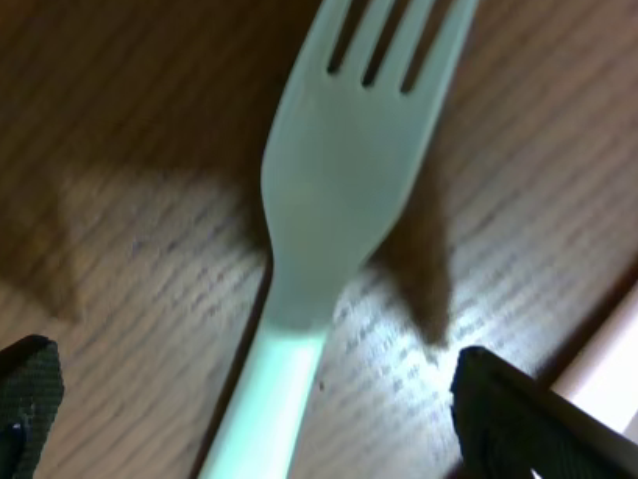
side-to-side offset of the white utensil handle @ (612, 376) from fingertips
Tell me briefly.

About 0.074 m to the right.

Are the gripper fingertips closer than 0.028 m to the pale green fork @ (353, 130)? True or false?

False.

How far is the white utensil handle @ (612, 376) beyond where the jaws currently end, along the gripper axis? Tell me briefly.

Still 0.007 m.

